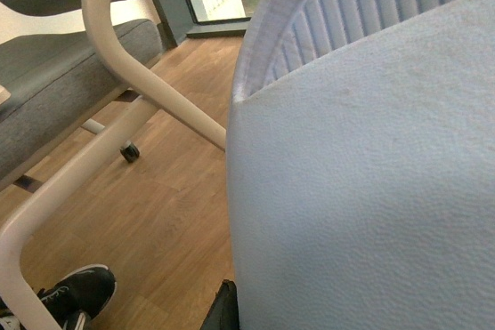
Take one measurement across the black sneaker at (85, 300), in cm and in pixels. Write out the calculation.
Real size: about 9.5 cm
Endpoints: (69, 274), (95, 317)
Apparent size = sqrt((95 - 69)^2 + (317 - 274)^2) = 50 px
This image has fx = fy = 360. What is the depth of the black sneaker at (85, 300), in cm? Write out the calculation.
Depth = focal length * real size / apparent size = 360 * 9.5 / 50 = 68.4 cm
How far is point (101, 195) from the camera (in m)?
0.994
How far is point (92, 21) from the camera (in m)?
0.390
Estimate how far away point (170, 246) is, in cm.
77.1
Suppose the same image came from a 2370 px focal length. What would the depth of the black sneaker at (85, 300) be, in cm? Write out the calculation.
Depth = focal length * real size / apparent size = 2370 * 9.5 / 50 = 450.3 cm
